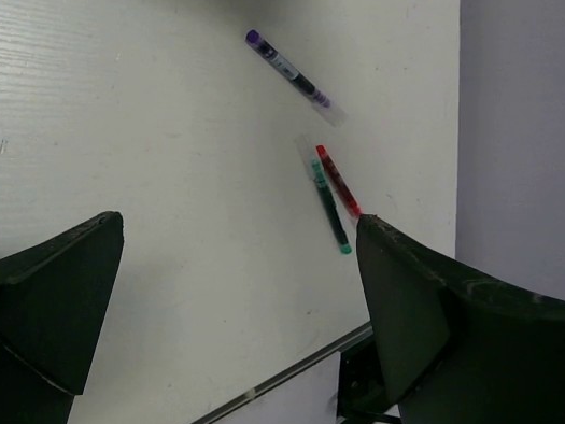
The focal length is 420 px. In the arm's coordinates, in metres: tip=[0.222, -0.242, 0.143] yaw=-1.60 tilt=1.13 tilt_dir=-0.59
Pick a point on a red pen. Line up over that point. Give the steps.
Red pen: pixel (348, 198)
Going straight down, the gripper lands at: (71, 202)
Gap right in the image: about 0.277 m
Gap up in the image: about -0.011 m
Image right, in the arm's axes = (cos(yaw), sin(yaw)) = (cos(-1.60), sin(-1.60)) = (-0.029, -1.000)
Image up, in the arm's axes = (-sin(yaw), cos(yaw)) = (1.000, -0.029)
Move = gap right * image right + gap up * image up = 0.277 * (-0.029, -1.000) + (-0.011) * (1.000, -0.029) = (-0.019, -0.277) m
Goal = tip + move = (0.222, -0.242) + (-0.019, -0.277) = (0.203, -0.519) m
Distance to move = sqrt((-0.019)^2 + (-0.277)^2) = 0.278 m
Lined up already (within 0.02 m)? 0.278 >= 0.02, so no
